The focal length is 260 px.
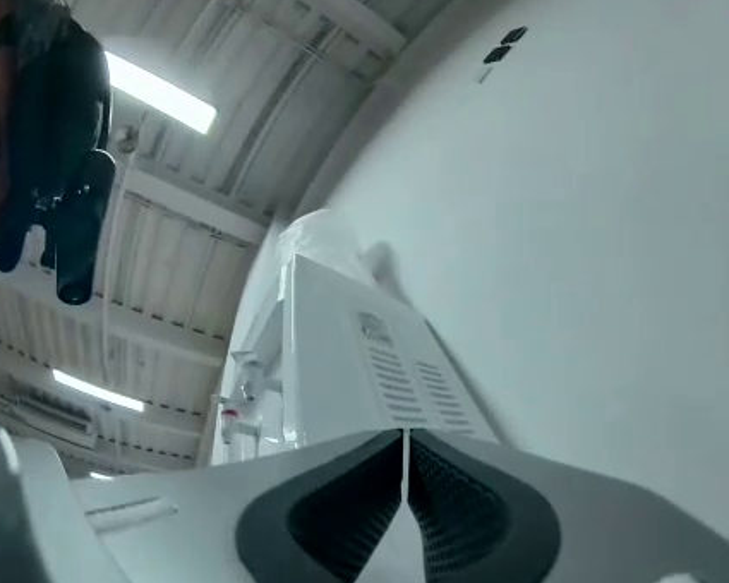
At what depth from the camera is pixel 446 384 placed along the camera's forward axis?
1.102 feet

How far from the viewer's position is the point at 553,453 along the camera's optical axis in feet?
0.730

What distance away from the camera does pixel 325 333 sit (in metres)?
0.287

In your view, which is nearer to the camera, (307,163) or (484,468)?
(484,468)

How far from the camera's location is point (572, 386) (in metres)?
0.238

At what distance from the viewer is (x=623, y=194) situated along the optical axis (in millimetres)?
253

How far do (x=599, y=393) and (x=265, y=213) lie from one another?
251.4 centimetres

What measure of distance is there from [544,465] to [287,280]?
1.125 ft

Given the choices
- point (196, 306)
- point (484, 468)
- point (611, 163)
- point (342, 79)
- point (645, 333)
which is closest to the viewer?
point (484, 468)

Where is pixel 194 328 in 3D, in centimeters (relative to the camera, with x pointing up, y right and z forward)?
(-38.8, -190.9, 272.4)

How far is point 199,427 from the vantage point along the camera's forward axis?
3.183m

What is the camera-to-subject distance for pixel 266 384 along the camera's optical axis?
28.3 centimetres

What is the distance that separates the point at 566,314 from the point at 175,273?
301.9cm

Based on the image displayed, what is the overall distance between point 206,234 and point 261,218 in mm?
608

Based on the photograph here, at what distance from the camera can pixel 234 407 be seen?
345mm

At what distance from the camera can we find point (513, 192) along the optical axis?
436mm

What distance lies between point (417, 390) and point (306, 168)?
227.5 cm

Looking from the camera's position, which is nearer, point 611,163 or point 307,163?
point 611,163

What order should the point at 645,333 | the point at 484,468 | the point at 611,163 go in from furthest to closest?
the point at 611,163, the point at 645,333, the point at 484,468

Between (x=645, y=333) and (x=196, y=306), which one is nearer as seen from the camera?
(x=645, y=333)

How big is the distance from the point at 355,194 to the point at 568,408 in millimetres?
1193

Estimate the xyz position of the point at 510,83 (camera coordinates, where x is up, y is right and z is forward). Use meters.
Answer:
(0.613, 0.390, 0.562)

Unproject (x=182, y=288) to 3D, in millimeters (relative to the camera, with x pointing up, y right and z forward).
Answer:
(41, -1871, 2484)
